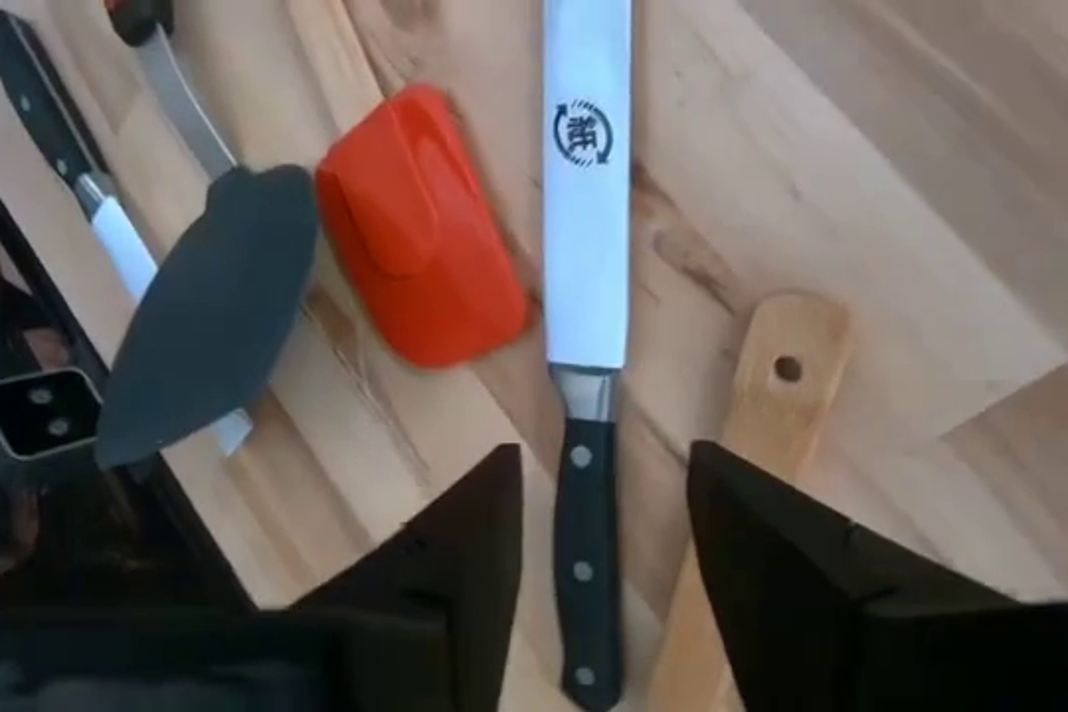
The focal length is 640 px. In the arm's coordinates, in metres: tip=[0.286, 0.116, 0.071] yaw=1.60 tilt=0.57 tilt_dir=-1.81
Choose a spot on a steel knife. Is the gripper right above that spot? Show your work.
Steel knife: at (582, 337)
Spot straight below the gripper: (748, 371)
Gap right in the picture ≈ -0.048 m
Gap up in the picture ≈ 0.005 m
Picture right, in the arm's axes = (cos(yaw), sin(yaw)) = (cos(1.60), sin(1.60)) = (-0.029, 1.000)
Picture up, in the arm's axes = (-sin(yaw), cos(yaw)) = (-1.000, -0.029)
Move = gap right × picture right + gap up × picture up = -0.048 × (-0.029, 1.000) + 0.005 × (-1.000, -0.029) = (-0.004, -0.048) m
Target = tip + move = (0.286, 0.116) + (-0.004, -0.048) = (0.282, 0.068) m
Length of the move = √((-0.004)² + (-0.048)²) = 0.048 m
Lined up (within 0.02 m)? 0.048 ≥ 0.02, so no
